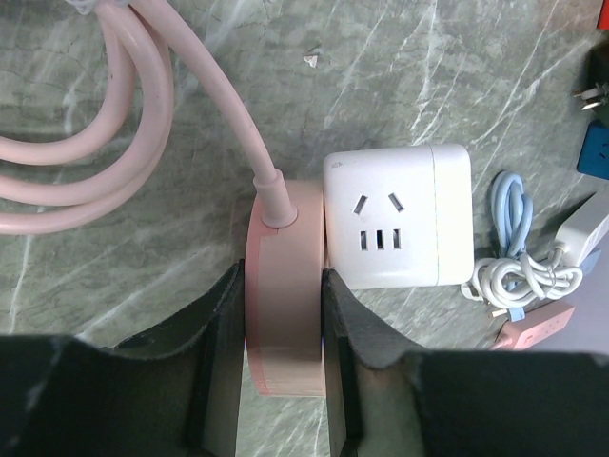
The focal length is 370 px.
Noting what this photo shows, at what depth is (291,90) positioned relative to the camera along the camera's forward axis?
0.19 m

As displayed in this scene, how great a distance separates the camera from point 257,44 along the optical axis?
6.68 inches

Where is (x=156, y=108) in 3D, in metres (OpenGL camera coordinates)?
(-0.049, 0.041, -0.124)

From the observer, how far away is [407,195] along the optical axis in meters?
0.14

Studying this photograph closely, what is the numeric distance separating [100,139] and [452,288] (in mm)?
352

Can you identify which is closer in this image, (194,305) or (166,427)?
(166,427)

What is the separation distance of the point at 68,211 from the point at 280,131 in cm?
10.5

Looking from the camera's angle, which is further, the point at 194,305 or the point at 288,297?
the point at 288,297

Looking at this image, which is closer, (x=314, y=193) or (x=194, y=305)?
(x=194, y=305)

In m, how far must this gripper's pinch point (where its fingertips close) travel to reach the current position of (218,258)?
0.07

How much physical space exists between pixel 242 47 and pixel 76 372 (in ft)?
0.53

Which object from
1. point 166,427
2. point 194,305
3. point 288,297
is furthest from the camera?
point 288,297

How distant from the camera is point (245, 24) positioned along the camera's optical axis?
0.16 metres

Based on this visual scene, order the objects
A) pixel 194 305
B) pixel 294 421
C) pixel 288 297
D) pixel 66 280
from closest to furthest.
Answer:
pixel 194 305
pixel 288 297
pixel 66 280
pixel 294 421

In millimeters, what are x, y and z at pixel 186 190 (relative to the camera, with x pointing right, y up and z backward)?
(-56, 19, -180)

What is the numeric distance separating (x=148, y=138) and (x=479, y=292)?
0.33 metres

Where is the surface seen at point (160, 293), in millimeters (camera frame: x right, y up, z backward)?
(-75, -33, -195)

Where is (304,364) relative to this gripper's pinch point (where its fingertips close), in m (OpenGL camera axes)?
(0.007, -0.032, 0.012)

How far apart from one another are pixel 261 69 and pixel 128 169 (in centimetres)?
8.0

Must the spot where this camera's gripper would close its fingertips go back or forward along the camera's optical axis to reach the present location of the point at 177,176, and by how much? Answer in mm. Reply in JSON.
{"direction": "forward", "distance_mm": 25}

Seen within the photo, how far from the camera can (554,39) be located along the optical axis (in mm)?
303

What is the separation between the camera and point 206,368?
0.08 m

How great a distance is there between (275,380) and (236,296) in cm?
4.7

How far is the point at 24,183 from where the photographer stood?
134 mm

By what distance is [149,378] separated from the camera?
0.169 feet

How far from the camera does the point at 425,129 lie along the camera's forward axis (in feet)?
0.85

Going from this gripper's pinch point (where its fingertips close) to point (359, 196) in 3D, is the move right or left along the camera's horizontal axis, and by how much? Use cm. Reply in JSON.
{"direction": "right", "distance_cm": 2.8}
